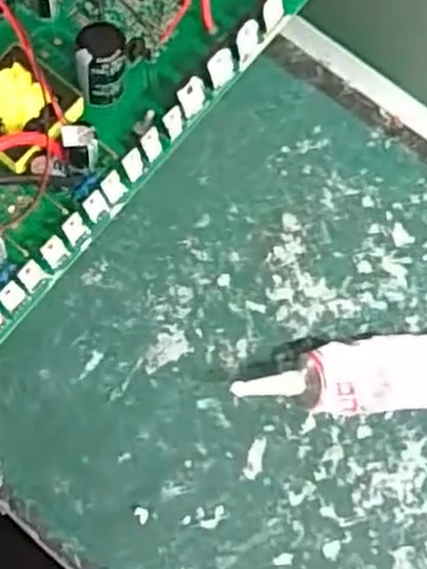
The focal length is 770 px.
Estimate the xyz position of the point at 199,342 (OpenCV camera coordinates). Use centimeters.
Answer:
(-0.7, 2.8, 37.5)

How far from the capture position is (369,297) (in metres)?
0.391

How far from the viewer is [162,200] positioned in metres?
0.385

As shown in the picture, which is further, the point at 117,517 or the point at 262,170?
the point at 262,170

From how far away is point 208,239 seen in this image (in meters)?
0.385

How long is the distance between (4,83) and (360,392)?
0.221m

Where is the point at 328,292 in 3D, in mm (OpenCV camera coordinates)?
(55, 3, 388)

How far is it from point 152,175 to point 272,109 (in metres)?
0.073

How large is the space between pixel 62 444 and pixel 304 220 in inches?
6.35

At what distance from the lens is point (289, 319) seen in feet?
1.259

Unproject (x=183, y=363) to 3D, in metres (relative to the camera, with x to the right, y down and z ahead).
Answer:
(-0.015, 0.037, 0.372)

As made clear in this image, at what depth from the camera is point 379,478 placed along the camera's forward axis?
14.79 inches

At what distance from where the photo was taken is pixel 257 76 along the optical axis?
15.93 inches

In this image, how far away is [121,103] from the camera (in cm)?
38.6

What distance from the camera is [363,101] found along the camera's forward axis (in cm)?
41.3

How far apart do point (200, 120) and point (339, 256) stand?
3.87 inches

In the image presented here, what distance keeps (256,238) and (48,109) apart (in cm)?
12.1

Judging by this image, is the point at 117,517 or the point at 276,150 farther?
the point at 276,150

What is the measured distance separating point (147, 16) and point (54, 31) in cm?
5.2

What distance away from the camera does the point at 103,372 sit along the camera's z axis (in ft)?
1.197
